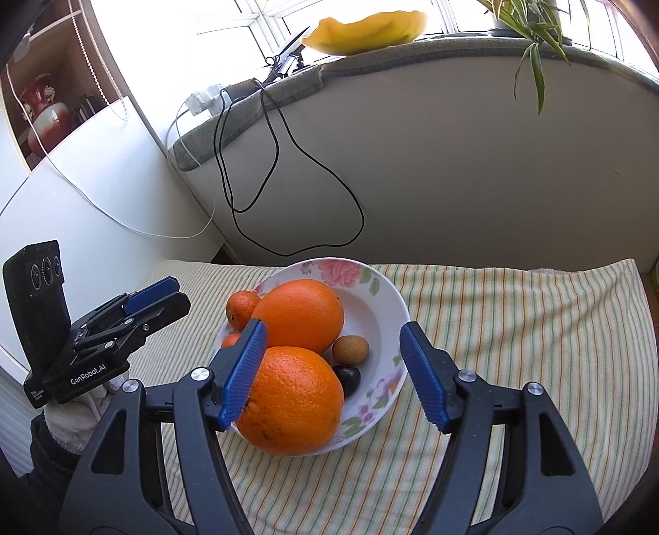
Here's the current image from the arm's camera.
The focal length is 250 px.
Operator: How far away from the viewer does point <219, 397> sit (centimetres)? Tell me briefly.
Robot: In this image, the depth of point <219, 397> is roughly 6.6 centimetres.
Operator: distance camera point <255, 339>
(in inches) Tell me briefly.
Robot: Along the camera's viewing axis, point <255, 339> is 4.0 inches out.
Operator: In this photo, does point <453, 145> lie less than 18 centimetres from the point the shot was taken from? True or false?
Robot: False.
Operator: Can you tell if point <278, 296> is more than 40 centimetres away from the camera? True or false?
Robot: False.
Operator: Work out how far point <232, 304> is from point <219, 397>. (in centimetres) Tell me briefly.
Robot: A straight line from point <232, 304> to point <219, 397> would be 15.3 centimetres long.
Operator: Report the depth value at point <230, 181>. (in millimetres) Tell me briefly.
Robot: Point <230, 181> is at a depth of 491 millimetres.
